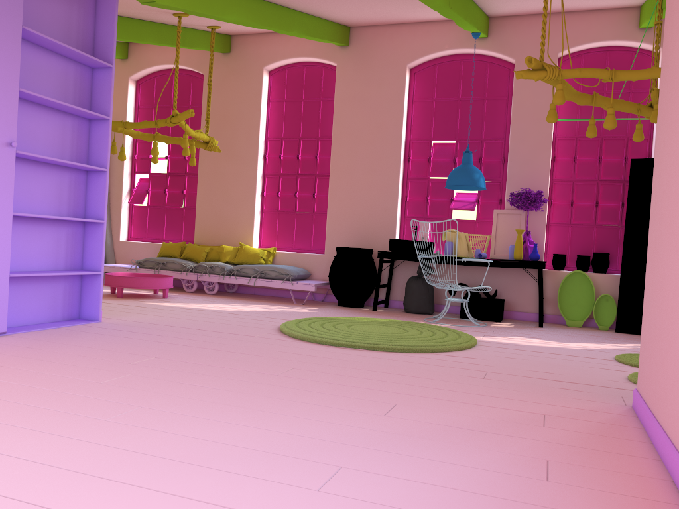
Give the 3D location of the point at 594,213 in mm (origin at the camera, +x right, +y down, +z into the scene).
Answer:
(3399, -643, 7841)

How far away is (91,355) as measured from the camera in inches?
155

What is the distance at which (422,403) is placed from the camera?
3.23 m

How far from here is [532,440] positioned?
2693mm

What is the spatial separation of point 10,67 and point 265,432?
3488 millimetres

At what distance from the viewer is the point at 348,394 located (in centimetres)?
335

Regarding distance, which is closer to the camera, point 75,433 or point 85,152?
point 75,433

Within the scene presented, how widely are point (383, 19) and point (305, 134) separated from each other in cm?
212

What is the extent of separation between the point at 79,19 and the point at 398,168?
4652 millimetres

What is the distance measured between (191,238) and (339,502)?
8.53 m

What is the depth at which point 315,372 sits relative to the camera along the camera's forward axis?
3848mm

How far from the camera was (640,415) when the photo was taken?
314 centimetres

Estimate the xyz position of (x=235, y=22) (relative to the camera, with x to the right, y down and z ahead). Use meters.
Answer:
(-1.05, -2.41, 5.93)

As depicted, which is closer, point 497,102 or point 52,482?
point 52,482

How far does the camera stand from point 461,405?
10.6ft

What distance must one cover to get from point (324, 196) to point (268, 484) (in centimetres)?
736

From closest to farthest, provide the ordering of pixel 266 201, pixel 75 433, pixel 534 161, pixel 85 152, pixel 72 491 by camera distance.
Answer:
pixel 72 491 < pixel 75 433 < pixel 85 152 < pixel 534 161 < pixel 266 201

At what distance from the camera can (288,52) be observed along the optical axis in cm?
913

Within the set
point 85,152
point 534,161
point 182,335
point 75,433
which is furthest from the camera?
point 534,161

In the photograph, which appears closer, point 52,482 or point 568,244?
point 52,482

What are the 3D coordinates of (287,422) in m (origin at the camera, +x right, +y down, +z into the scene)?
(-0.24, 0.75, 2.74)

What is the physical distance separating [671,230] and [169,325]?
166 inches

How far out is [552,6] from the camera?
23.8 feet
